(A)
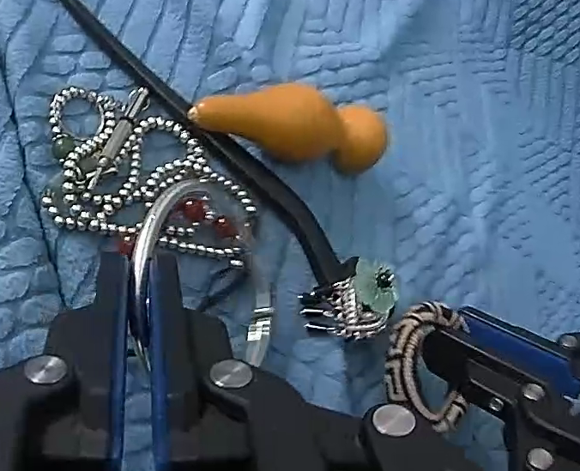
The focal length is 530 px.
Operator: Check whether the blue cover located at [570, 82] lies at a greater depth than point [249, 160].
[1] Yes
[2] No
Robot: 1
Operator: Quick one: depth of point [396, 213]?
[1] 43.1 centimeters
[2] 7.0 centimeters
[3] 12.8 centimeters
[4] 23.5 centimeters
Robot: 4
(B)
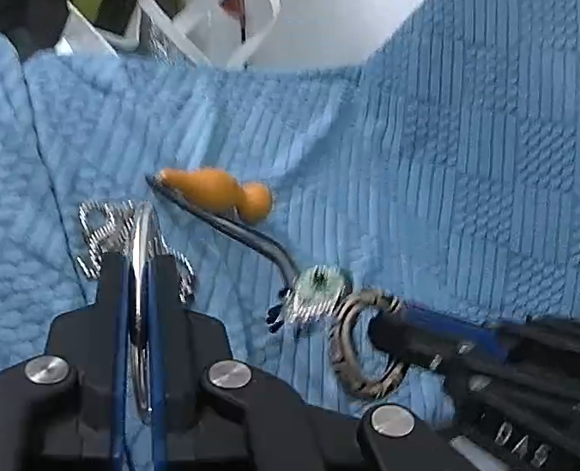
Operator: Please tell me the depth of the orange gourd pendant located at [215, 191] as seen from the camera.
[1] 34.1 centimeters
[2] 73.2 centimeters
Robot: 1
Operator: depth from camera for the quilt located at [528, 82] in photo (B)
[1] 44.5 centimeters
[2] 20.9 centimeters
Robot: 1
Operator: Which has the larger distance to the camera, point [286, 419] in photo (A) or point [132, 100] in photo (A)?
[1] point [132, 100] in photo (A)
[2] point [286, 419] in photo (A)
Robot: 1
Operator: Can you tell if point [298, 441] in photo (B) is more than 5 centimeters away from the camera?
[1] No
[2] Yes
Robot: 2
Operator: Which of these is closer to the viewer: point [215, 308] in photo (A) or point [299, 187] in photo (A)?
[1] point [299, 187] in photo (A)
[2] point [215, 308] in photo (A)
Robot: 2
